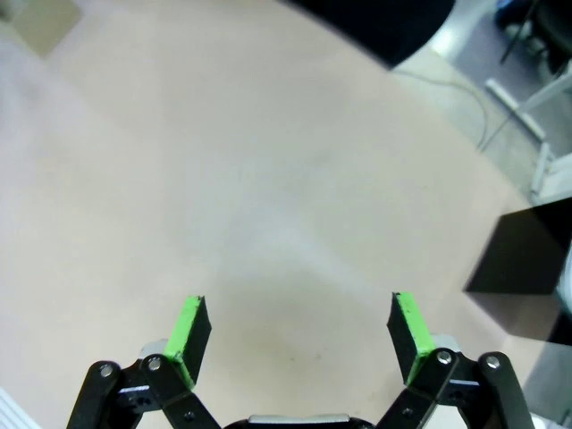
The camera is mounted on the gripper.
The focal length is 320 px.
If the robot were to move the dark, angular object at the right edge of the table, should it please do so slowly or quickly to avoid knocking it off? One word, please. Slowly
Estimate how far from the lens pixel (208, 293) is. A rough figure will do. Looks like 0.30 metres.
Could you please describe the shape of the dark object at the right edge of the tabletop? Boxy, with flat sides
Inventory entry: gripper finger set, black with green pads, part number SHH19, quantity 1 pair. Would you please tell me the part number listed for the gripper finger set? The part number listed for the gripper finger set is SHH19.
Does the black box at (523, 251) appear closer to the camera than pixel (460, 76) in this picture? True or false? true
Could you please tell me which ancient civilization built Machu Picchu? Machu Picchu was built by the Inca civilization in the 15th century.
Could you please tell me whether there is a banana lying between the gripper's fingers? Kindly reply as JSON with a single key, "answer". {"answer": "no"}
